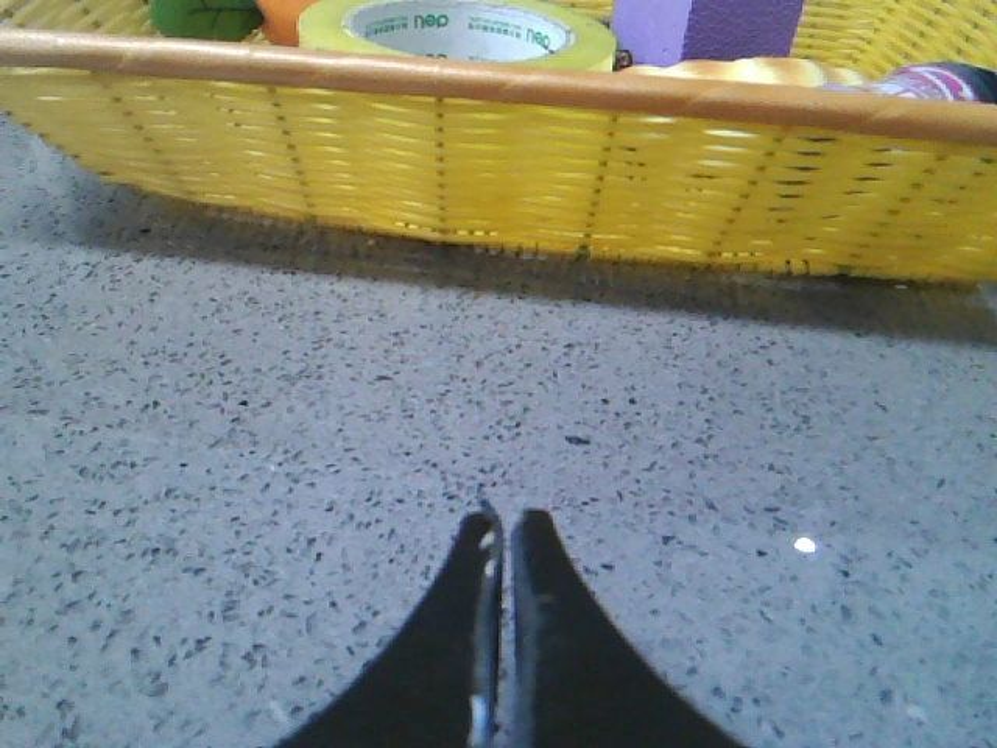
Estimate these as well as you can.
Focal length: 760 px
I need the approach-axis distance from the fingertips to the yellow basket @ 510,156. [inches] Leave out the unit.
4.7

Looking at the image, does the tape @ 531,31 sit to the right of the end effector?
Yes

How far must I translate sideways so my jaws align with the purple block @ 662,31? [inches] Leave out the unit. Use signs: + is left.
-2.9

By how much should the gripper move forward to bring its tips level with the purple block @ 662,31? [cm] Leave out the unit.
26.7

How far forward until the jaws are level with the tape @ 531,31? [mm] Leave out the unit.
223

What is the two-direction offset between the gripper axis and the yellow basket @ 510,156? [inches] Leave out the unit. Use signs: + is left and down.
[-0.1, -1.9]

